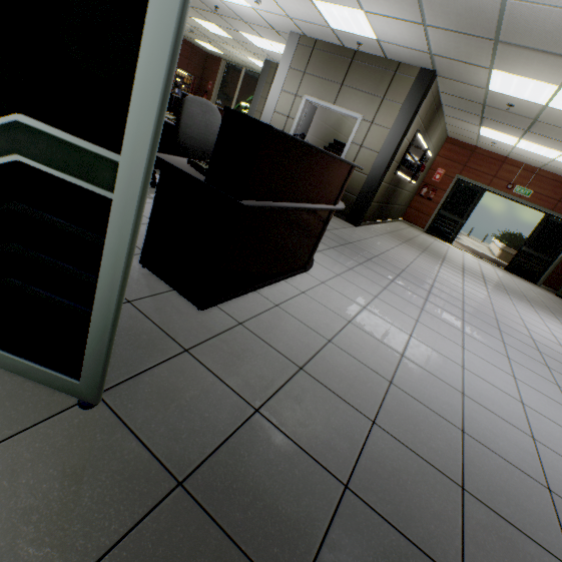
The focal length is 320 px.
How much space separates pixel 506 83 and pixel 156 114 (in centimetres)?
684

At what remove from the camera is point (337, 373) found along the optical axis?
6.90 feet

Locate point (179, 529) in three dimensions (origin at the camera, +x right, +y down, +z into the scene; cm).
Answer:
(-32, 79, 102)

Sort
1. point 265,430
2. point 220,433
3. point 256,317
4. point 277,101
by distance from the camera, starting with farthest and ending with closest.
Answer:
1. point 277,101
2. point 256,317
3. point 265,430
4. point 220,433

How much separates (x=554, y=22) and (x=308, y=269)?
3785 mm

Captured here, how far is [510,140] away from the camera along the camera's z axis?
876 cm

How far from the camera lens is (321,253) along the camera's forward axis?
440 cm

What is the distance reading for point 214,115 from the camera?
121 inches

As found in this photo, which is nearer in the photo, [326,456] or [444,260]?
[326,456]

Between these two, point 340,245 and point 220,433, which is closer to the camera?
point 220,433

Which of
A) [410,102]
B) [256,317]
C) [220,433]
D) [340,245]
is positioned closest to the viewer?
[220,433]

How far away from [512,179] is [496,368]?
10.4m

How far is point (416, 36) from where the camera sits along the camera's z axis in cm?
512

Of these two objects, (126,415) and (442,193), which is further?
(442,193)

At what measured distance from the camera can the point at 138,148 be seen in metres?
0.86

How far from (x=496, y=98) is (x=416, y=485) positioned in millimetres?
7421

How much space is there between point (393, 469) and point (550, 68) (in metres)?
5.73

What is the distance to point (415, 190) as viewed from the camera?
12.0m

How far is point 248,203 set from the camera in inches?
72.2

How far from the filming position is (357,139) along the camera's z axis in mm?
7116

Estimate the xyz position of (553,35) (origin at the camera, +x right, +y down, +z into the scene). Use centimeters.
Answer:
(313, -283, 375)

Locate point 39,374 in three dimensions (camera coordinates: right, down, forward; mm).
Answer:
(-933, 359, 1215)

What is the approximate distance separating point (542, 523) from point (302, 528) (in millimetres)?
1371
